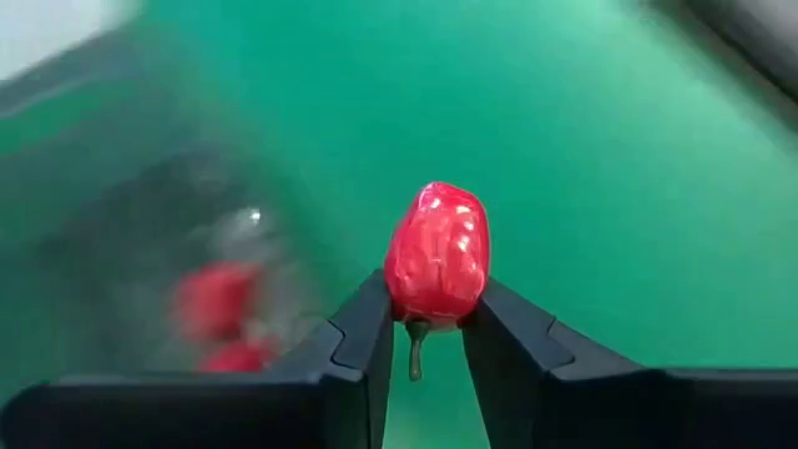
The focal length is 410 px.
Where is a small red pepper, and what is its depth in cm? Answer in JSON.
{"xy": [437, 253], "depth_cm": 8.7}
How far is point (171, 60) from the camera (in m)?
0.262
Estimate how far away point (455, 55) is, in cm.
25.7
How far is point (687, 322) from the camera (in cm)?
21.1
